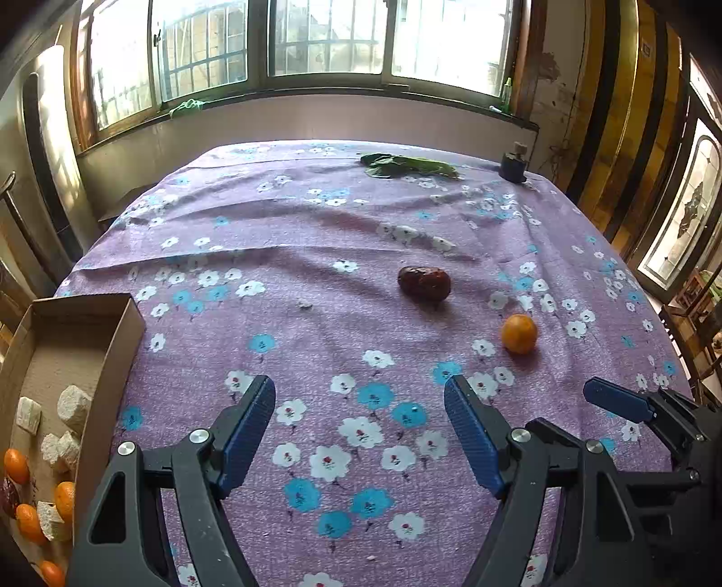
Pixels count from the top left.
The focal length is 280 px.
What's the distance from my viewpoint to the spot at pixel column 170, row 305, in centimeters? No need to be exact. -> 23 centimeters.
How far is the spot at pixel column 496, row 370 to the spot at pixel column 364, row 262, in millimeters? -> 159 millimeters.
